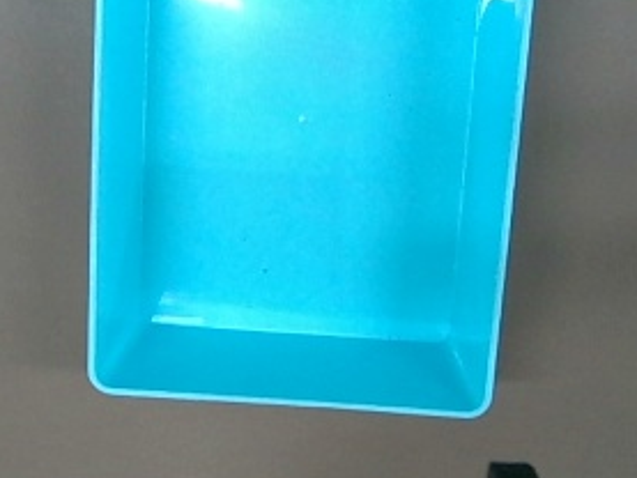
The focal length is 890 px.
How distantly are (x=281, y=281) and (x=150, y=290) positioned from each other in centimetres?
9.2

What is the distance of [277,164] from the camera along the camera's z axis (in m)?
0.605

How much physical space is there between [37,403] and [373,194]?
284mm

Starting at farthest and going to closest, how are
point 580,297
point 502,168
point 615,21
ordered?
point 580,297 → point 615,21 → point 502,168

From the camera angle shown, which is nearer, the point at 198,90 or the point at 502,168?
the point at 502,168

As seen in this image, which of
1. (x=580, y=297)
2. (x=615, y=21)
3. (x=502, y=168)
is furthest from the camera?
(x=580, y=297)

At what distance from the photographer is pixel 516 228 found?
2.029ft

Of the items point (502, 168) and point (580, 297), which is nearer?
point (502, 168)

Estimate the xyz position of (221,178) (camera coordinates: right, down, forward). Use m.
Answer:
(-0.066, -0.042, 0.607)

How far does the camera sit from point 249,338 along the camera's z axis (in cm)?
62.1

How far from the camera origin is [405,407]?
0.544 metres

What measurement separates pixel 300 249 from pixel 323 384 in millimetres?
101

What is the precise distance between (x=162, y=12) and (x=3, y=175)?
0.516ft

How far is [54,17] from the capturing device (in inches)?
22.76

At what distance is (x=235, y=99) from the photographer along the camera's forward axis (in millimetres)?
594

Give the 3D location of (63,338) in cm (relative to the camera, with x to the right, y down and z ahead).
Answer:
(-18.2, 7.1, 63.1)

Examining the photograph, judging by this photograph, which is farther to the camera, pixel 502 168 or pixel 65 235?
pixel 65 235

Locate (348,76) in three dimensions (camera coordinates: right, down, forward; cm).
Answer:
(2.0, -10.9, 59.1)

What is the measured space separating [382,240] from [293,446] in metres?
0.165

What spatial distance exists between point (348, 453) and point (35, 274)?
257 mm

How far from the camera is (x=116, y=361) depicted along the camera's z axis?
1.855 feet

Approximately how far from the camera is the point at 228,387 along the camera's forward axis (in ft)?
1.817

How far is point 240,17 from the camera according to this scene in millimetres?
581
